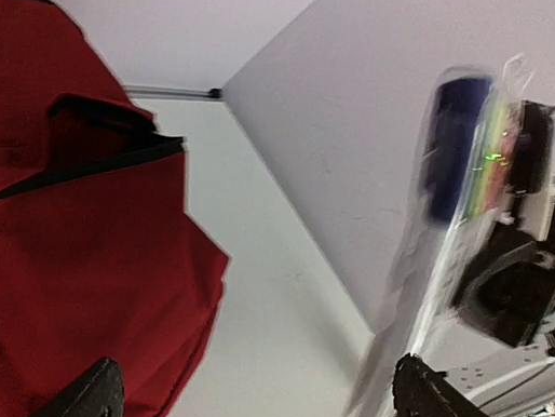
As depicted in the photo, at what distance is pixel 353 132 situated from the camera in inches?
29.71

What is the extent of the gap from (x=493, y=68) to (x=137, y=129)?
660 mm

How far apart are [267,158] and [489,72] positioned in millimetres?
528

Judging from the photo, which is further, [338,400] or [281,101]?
[281,101]

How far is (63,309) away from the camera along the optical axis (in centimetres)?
16.3

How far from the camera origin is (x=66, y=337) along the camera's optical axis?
16.2 centimetres

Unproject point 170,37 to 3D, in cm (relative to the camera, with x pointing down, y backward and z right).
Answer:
(-29.9, -57.7, -18.7)

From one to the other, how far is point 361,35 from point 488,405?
0.905 m

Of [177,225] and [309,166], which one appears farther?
[309,166]

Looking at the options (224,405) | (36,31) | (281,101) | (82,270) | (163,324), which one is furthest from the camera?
(281,101)

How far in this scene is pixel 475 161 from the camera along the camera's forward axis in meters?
0.093

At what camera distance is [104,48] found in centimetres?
49.7

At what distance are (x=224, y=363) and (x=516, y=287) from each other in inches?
14.74

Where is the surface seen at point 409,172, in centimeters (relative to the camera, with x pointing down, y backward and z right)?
(-7.2, -71.7, 27.1)

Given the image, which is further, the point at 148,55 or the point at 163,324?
the point at 148,55

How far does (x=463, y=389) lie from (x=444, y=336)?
24.4 cm

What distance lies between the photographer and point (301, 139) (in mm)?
810

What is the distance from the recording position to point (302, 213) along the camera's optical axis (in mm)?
842

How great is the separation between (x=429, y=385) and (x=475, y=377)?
0.579 m

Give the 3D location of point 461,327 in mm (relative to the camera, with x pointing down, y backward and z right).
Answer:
(271, -730, 414)

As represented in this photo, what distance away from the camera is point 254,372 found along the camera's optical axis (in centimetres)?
48.2

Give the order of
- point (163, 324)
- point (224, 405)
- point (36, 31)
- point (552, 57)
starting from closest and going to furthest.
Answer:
point (163, 324)
point (36, 31)
point (224, 405)
point (552, 57)

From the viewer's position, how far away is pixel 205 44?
0.664 meters
